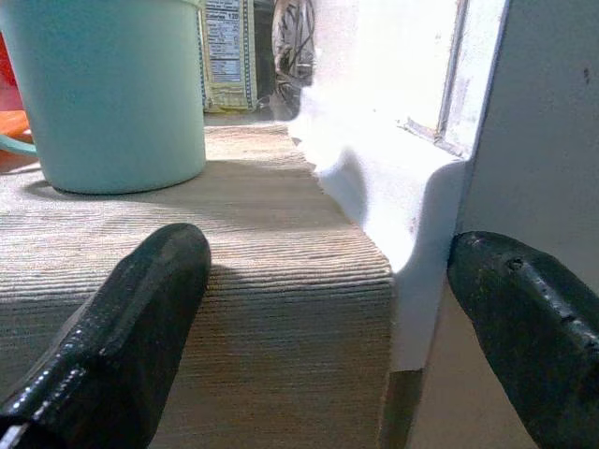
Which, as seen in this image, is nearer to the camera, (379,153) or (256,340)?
(256,340)

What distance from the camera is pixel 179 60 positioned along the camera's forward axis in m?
0.157

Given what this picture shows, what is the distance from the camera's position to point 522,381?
0.073 m

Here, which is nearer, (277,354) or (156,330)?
(156,330)

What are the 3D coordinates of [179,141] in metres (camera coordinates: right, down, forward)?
(-0.052, -0.035, 0.167)

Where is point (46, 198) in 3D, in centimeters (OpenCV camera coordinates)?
(-10.0, -0.9, 15.1)

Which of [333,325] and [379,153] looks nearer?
[333,325]

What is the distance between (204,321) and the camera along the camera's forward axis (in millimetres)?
96

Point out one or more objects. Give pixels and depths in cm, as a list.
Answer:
- desk (242, 281): 9.7 cm
- cup (118, 89): 14.0 cm

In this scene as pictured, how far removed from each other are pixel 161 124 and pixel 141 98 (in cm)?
1.3

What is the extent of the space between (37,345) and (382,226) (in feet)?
0.317

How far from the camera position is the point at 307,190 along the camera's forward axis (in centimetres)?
16.1

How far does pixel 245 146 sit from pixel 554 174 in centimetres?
18.4

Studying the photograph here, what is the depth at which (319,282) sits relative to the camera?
0.320 feet

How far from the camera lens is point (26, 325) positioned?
0.093m

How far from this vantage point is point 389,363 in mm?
109

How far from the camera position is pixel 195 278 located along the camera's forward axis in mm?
87

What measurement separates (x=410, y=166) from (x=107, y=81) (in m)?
0.111
